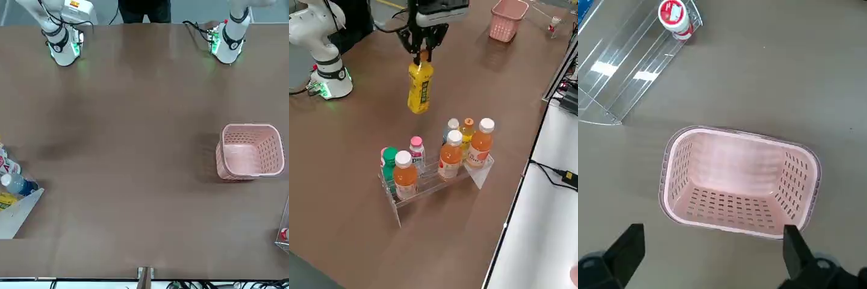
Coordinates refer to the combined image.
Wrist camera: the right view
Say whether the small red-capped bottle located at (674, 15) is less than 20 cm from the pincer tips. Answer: no
